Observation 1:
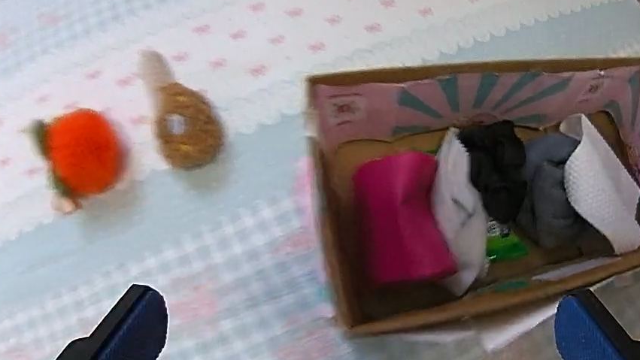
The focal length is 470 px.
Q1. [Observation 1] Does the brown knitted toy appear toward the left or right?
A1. Left.

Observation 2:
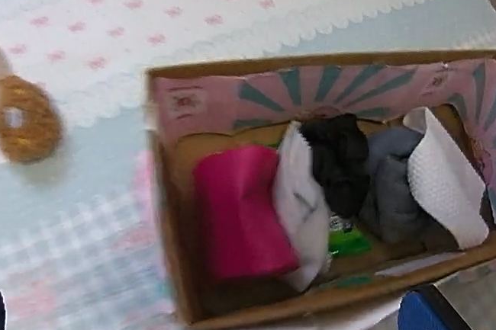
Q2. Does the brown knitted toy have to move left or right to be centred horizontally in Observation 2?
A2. Right.

